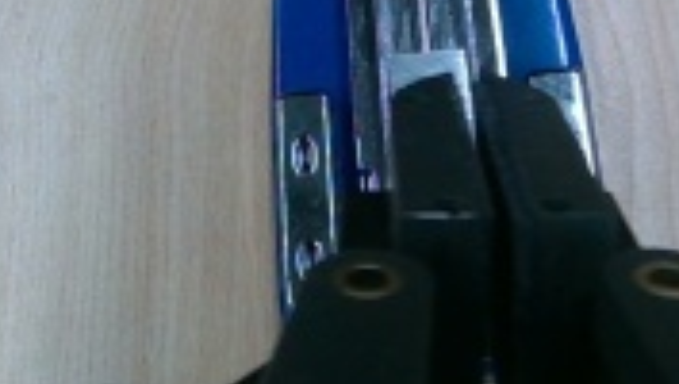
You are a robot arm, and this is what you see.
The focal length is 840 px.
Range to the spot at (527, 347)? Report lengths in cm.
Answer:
8 cm
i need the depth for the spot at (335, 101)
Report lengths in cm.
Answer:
14 cm
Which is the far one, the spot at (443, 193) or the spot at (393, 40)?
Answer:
The spot at (393, 40)
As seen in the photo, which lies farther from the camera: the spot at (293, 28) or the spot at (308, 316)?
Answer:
The spot at (293, 28)
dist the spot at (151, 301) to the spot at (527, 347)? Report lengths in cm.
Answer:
9 cm
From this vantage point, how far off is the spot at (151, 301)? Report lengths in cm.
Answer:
16 cm
